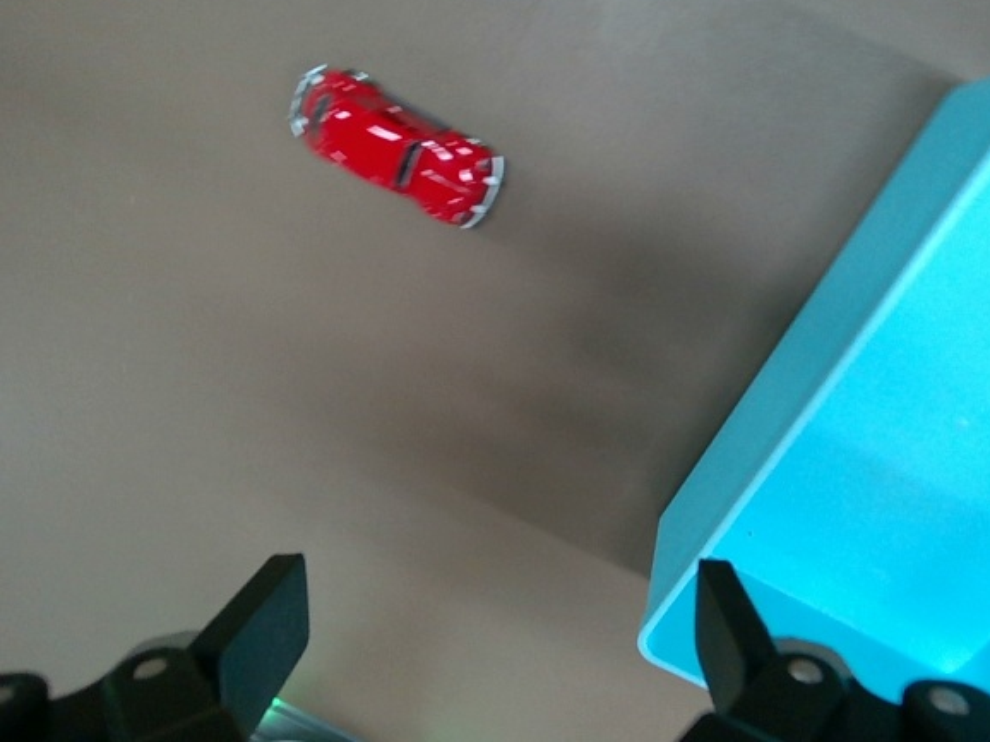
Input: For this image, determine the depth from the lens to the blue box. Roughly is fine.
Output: Its depth is about 392 mm.
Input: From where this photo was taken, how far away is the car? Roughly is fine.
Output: 337 mm, roughly.
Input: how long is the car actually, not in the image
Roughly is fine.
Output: Estimated 126 mm.
